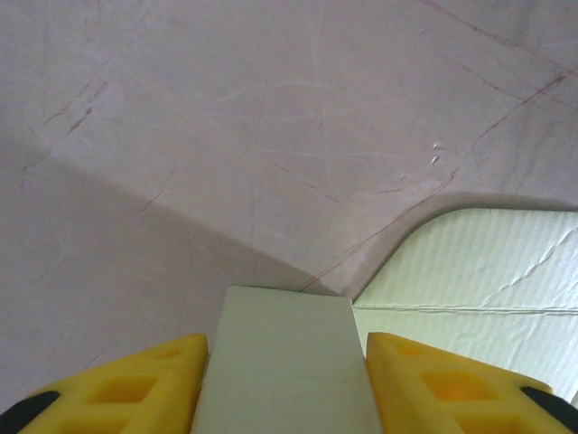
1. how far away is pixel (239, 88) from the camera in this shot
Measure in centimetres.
9.0 cm
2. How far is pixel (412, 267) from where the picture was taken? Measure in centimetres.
11.6 cm
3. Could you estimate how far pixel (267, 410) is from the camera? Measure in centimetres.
7.1 cm
